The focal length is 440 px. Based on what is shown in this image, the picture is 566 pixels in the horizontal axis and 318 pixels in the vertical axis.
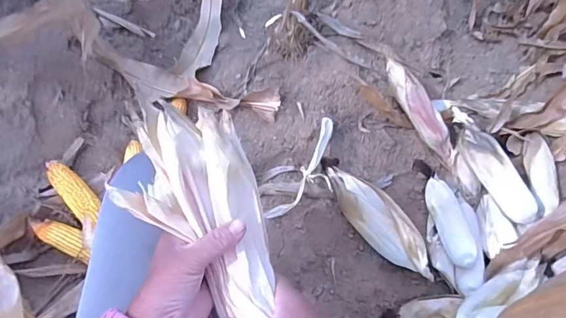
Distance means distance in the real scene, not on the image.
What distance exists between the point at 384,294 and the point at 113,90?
0.84 meters

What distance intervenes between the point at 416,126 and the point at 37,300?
941 mm

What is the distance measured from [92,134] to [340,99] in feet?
2.02

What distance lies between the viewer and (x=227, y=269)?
394 mm

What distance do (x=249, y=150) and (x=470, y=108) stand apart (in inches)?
24.83

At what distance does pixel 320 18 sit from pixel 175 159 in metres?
0.98

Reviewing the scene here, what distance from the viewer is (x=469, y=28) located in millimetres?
1412

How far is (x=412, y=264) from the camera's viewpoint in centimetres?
89.2

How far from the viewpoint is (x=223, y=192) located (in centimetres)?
38.8

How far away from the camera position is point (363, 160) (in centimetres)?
102.8

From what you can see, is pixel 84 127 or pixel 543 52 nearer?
pixel 84 127

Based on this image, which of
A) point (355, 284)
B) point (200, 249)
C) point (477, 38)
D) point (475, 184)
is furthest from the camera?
point (477, 38)

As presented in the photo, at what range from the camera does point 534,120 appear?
3.717ft

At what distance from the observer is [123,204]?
36.8 cm

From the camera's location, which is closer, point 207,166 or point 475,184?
point 207,166

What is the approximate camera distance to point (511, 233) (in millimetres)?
976

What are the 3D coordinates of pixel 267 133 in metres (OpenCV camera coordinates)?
(-0.038, -0.063, 1.092)

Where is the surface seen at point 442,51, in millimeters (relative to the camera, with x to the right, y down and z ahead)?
(474, -320, 1303)

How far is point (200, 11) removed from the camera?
1338 mm

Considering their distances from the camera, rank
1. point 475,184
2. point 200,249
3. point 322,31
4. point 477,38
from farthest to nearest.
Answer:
point 477,38 > point 322,31 > point 475,184 > point 200,249

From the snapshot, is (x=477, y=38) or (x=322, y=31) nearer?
(x=322, y=31)

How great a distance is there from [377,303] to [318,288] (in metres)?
0.13

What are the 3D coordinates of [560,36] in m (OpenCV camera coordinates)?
(0.811, -0.357, 1.281)
